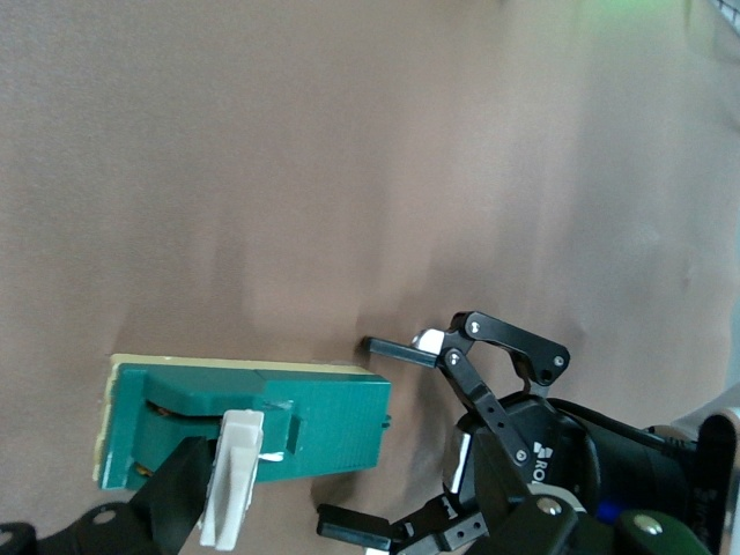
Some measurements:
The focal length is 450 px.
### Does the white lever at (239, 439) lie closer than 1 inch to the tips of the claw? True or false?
False.

